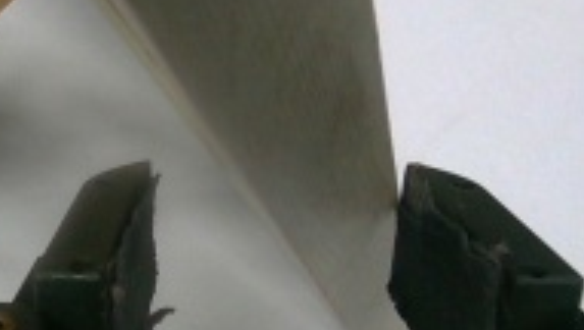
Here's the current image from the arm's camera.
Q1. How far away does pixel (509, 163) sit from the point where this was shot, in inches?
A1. 10.2 inches

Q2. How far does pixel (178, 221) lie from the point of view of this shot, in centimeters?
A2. 22.4 centimeters

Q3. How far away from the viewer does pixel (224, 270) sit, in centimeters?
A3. 21.5 centimeters

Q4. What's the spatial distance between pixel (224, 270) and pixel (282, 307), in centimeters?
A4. 2.2 centimeters

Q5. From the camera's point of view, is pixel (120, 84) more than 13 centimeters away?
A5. Yes

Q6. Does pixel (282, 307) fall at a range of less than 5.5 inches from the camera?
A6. No

